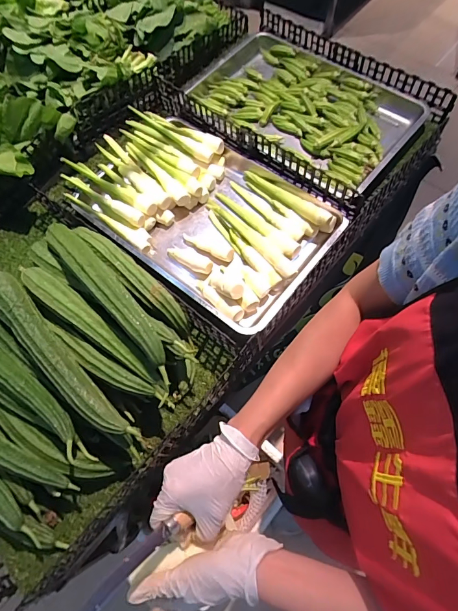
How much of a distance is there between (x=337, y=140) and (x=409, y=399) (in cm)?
79.7

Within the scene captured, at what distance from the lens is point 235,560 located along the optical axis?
0.366 meters

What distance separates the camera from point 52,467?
633 mm

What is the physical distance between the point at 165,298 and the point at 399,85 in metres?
0.802

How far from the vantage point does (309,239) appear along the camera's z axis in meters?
0.870

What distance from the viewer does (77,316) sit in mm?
642

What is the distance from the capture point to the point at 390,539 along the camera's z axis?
0.319 meters

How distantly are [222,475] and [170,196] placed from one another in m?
0.665

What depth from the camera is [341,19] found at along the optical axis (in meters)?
2.161

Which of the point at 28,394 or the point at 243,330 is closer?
the point at 28,394

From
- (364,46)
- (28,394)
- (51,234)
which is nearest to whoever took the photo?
(28,394)

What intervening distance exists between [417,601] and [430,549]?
0.056 metres

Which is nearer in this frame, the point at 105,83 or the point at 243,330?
the point at 243,330

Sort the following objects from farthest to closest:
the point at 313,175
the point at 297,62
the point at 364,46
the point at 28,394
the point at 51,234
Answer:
the point at 364,46, the point at 297,62, the point at 313,175, the point at 51,234, the point at 28,394

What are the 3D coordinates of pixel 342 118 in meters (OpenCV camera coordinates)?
(0.286, -0.473, 0.939)

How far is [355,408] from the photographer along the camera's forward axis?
367 mm

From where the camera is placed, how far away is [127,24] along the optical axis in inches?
36.38

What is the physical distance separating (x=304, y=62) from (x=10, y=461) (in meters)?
1.113

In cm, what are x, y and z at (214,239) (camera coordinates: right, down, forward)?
(-3.5, -15.6, 88.1)

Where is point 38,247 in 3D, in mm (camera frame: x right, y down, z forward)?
(-361, -110, 705)

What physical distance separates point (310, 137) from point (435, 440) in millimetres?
851

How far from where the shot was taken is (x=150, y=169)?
36.04 inches

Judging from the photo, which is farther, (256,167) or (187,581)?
(256,167)
